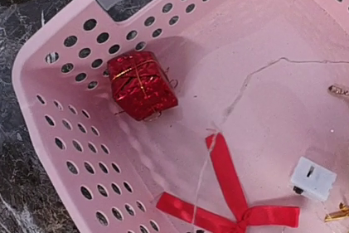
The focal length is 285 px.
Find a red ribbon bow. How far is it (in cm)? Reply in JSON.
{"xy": [241, 218], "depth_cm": 17.2}
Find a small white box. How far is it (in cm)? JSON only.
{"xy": [312, 179], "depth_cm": 15.7}
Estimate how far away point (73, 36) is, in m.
0.149
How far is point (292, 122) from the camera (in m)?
0.184
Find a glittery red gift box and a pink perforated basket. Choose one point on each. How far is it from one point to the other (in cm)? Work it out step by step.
Glittery red gift box: at (143, 85), depth ≈ 16.8 cm
Pink perforated basket: at (77, 152), depth ≈ 14.5 cm
Offset across the image ≈ 5.1 cm
Depth offset = 16.8 − 14.5 = 2.3 cm
Distance = √(offset across the image² + depth offset²) = √(5.1² + 2.3²) = 5.6 cm
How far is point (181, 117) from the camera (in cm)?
19.9
